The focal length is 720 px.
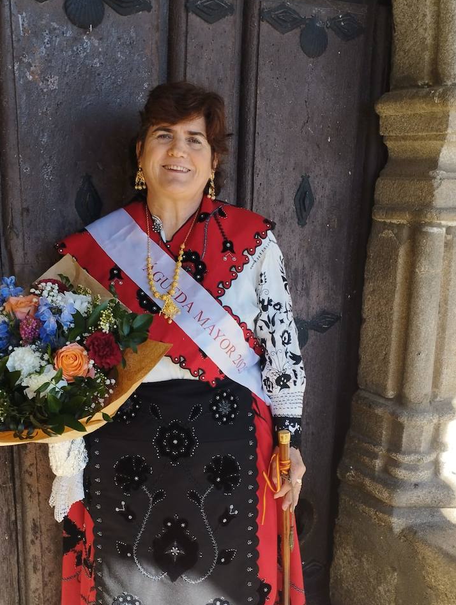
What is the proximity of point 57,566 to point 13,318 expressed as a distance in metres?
0.93

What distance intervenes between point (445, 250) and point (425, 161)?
286 millimetres

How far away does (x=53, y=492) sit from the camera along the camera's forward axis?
5.98 feet

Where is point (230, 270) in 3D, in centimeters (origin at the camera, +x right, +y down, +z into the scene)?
(1, -8, 191)

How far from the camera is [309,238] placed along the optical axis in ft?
8.01

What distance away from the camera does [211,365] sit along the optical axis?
6.13 feet

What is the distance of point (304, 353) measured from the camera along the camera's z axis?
2519 mm

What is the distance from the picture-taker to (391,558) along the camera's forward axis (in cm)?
240

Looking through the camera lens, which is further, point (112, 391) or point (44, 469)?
point (44, 469)

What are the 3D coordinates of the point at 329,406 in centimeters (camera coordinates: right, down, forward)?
(37, 38, 261)

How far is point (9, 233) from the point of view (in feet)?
6.23

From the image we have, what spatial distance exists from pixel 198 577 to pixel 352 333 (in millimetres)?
1104

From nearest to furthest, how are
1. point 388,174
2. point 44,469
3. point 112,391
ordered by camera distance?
point 112,391, point 44,469, point 388,174

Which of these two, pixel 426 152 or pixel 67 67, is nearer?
pixel 67 67

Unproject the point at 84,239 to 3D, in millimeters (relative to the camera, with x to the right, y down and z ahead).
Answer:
(-379, -166, 1899)

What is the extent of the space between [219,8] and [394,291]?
1029 millimetres

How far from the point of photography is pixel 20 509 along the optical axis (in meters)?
2.01

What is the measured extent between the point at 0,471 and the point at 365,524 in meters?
1.28

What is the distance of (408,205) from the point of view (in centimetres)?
234

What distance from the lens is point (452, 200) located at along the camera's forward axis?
228 centimetres

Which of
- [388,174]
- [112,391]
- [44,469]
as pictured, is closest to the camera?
[112,391]

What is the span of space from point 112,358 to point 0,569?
0.86 meters
